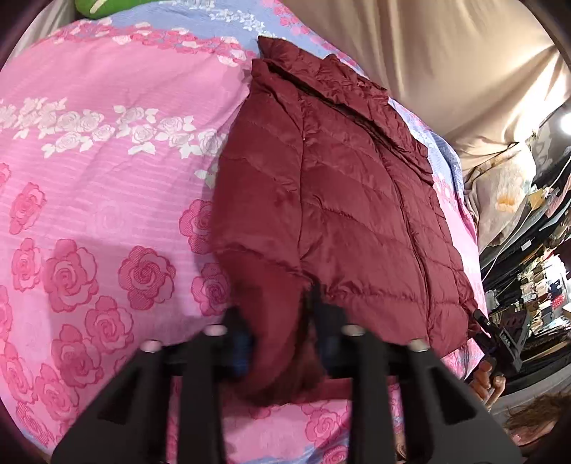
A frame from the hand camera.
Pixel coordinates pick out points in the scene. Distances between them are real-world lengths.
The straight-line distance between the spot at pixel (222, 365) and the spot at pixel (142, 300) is 7cm.
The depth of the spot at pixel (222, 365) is 6cm.
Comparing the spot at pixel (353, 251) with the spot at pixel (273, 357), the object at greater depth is the spot at pixel (353, 251).
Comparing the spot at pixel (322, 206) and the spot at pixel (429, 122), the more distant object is the spot at pixel (429, 122).
